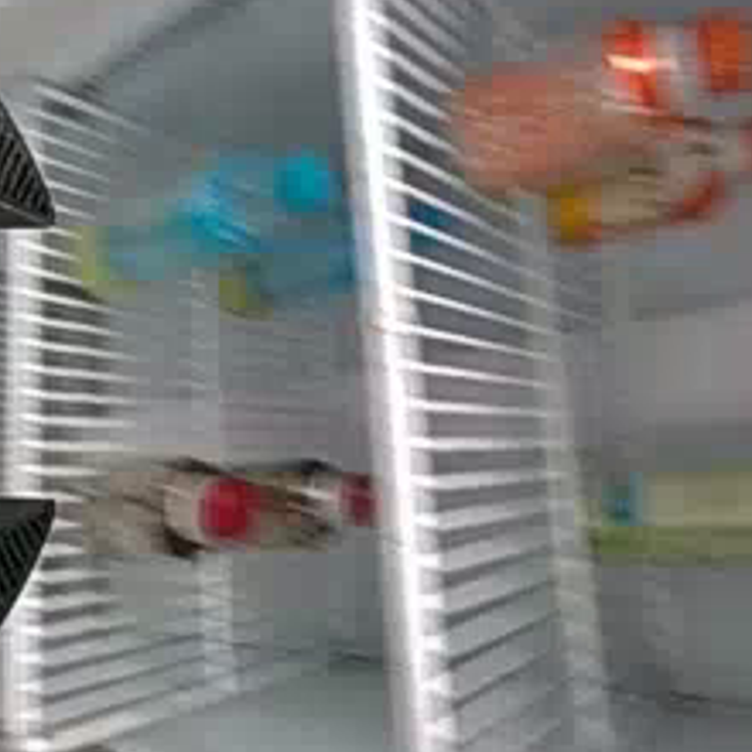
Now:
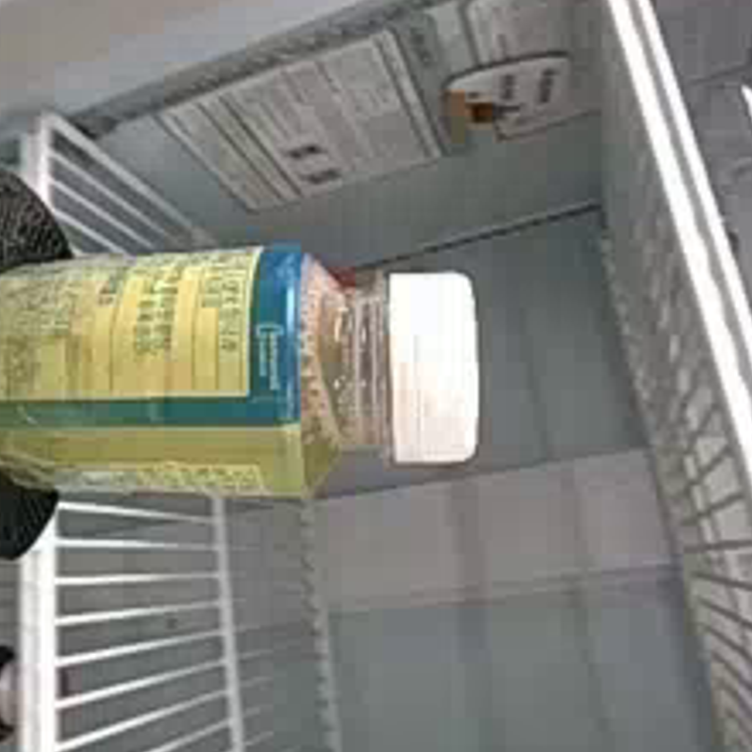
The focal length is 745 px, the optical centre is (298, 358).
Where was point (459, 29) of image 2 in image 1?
out of view
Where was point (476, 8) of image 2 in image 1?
out of view
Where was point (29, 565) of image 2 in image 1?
[379, 347]
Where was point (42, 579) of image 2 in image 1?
[389, 363]
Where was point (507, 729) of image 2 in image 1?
out of view
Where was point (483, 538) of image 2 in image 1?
out of view
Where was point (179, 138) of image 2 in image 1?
out of view
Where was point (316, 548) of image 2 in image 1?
[629, 372]
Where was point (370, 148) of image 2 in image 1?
out of view
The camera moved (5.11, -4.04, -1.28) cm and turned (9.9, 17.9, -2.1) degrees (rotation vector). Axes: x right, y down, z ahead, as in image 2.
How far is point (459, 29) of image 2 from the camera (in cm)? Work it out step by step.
Match in image 1: out of view, so can't triangulate
Depth: about 38.1 cm
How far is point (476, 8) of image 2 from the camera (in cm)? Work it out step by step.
Match in image 1: out of view, so can't triangulate
Depth: about 36.8 cm
